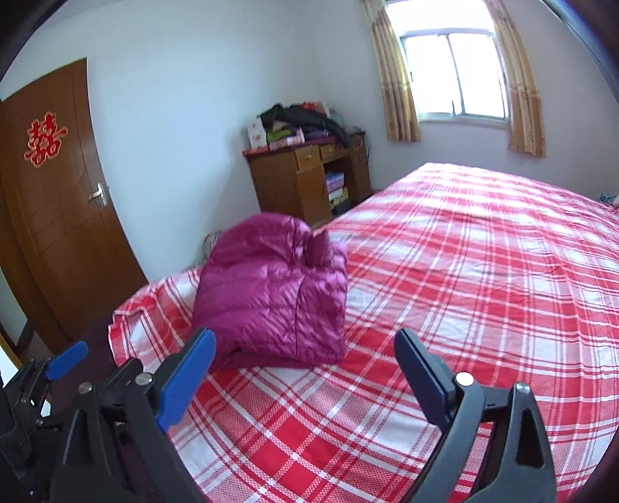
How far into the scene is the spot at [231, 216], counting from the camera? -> It's 195.2 centimetres away.
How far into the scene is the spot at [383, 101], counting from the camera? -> It's 177.9 centimetres away.
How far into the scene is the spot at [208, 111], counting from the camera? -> It's 151.9 centimetres away.
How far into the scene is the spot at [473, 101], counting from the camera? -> It's 133.0 centimetres away.
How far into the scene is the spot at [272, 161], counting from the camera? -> It's 172.6 centimetres away.
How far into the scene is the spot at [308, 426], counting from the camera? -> It's 20.6 centimetres away.
